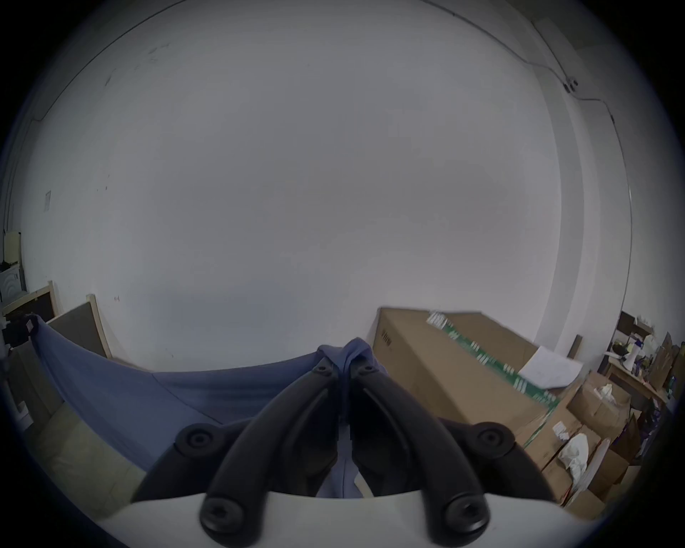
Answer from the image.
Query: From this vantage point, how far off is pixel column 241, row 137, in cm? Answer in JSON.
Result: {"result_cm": 55.4}
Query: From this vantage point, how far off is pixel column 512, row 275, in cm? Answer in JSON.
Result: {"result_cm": 86.7}
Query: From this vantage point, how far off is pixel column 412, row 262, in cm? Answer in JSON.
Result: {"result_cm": 75.3}
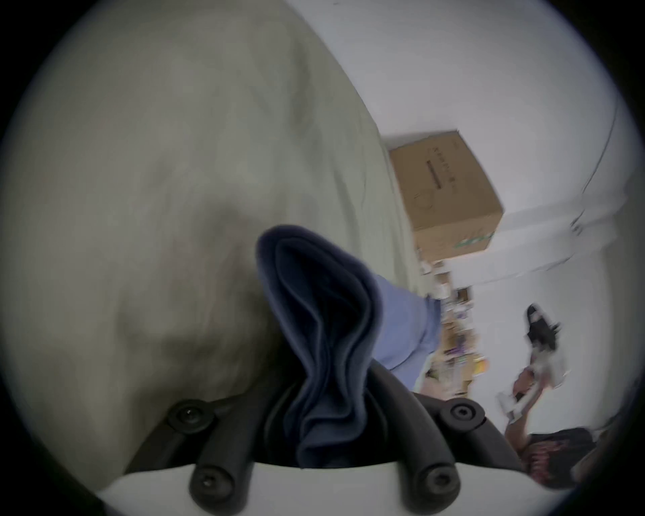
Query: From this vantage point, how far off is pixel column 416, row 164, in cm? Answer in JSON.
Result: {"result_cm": 91.9}
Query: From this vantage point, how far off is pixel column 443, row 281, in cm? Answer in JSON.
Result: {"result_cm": 163.3}
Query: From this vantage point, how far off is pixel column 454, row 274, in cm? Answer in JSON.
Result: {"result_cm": 237.6}
